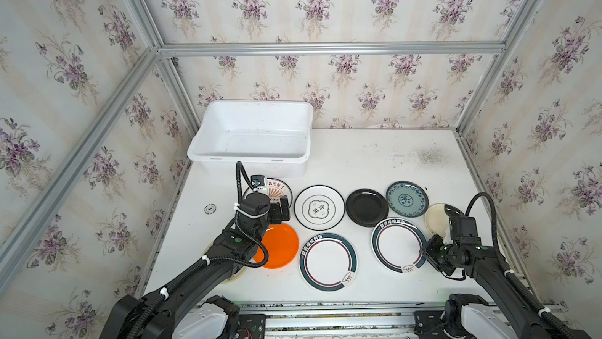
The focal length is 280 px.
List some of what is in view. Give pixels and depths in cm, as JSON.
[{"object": "white plastic bin", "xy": [270, 139], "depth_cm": 119.8}, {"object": "aluminium frame top bar", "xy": [482, 46], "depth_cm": 101.7}, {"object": "aluminium rail base", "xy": [322, 331], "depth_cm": 75.2}, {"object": "white plate black flower outline", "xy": [318, 207], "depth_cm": 98.2}, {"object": "green rimmed white plate", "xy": [328, 262], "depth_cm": 85.5}]
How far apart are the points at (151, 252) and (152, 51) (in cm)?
66.4
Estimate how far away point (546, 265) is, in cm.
83.5
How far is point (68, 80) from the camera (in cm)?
64.2
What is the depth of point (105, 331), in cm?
40.7
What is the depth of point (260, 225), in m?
0.65
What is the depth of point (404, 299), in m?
0.81
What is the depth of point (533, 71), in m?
0.90
